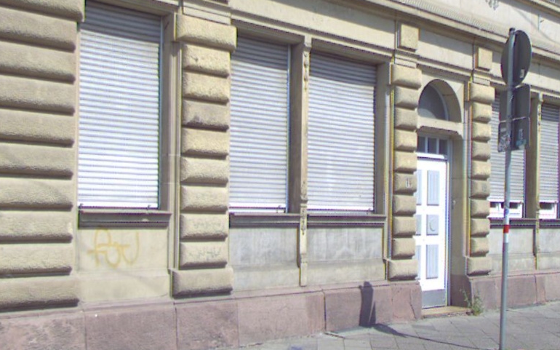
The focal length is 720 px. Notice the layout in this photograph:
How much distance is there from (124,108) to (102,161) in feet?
1.88

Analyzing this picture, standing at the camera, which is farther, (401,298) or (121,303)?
(401,298)

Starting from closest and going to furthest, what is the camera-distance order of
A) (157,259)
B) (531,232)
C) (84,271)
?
(84,271) < (157,259) < (531,232)

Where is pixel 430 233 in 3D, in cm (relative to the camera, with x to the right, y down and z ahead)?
(223, 85, 1077)

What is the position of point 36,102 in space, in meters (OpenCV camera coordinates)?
(-2.15, -0.61, 6.35)

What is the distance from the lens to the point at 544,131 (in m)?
12.9

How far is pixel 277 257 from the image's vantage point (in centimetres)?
837

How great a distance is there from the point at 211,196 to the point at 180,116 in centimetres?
86

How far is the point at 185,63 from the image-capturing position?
24.5 feet

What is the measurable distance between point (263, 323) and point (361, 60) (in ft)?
12.3

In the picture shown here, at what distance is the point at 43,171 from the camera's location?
6394 mm

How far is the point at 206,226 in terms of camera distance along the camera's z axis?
752 centimetres

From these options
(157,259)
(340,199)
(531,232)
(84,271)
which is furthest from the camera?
(531,232)

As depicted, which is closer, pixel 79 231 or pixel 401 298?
pixel 79 231

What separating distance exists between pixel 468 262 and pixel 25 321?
270 inches

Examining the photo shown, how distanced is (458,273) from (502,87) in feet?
9.97

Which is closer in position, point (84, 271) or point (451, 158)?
point (84, 271)

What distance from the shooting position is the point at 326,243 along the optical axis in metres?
8.93

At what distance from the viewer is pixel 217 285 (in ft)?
24.9

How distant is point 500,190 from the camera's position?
11.9 meters

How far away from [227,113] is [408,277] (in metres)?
3.68

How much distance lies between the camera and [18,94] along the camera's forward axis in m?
6.22

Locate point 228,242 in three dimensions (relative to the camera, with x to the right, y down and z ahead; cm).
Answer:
(-55, 70, 777)
